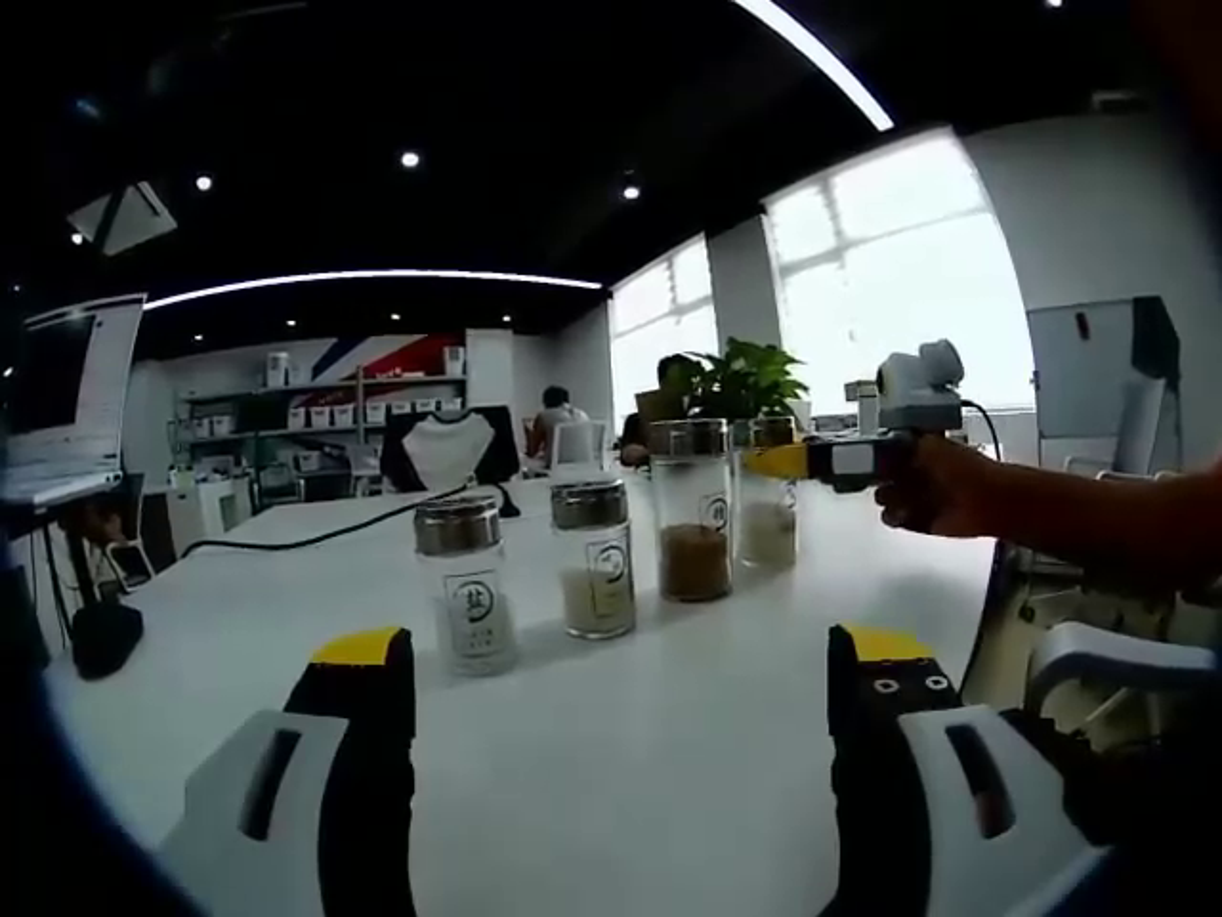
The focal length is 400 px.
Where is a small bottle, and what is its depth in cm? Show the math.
Location: (587, 511)
Endpoints: (560, 564), (630, 557)
Size in the image = sqrt((630 - 560)**2 + (564 - 557)**2) = 70 px
Actual size ~ 3.9 cm
Distance from the camera = focal length * actual size / size in the image = 400 * 3.9 / 70 = 22.3 cm
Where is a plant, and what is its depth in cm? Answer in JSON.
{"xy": [745, 383], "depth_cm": 95.8}
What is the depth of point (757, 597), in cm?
25.5
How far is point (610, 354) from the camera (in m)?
4.525
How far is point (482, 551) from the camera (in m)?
0.177
